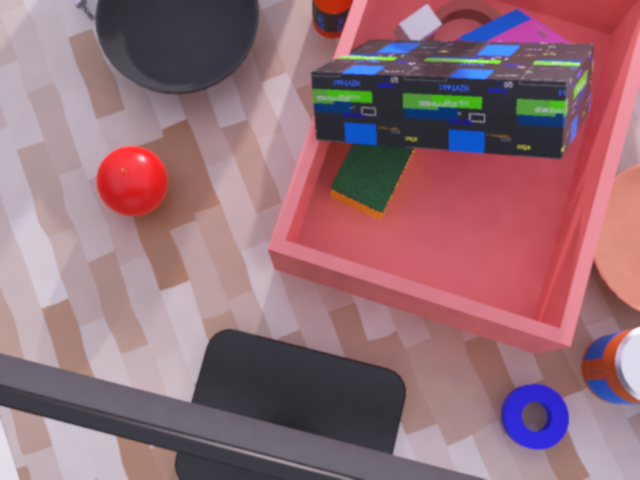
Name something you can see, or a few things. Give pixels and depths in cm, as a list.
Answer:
- bowl [176, 40]: 93.5 cm
- box [456, 96]: 70.0 cm

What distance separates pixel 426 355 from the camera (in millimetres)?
868

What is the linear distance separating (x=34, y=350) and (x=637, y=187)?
68.6 cm

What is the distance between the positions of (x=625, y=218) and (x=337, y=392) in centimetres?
37.5

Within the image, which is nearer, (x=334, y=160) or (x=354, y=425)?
(x=354, y=425)

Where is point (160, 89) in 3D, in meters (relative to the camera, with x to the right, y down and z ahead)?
(-0.172, -0.162, 0.863)

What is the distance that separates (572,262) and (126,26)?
0.558 metres

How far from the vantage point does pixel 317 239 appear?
2.920 feet

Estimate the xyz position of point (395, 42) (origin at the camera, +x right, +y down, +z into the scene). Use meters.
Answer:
(0.080, -0.209, 0.847)

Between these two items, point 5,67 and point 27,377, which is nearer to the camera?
point 27,377

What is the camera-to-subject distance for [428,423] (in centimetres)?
85.4

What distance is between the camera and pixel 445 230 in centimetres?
89.2

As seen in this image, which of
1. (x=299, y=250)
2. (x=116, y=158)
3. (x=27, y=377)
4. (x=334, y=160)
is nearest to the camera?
(x=27, y=377)

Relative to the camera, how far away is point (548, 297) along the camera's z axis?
32.94 inches

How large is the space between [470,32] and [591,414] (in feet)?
1.447

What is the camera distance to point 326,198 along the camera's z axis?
89.9cm

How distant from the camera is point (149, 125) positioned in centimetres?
91.9

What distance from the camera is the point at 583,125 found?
3.010ft
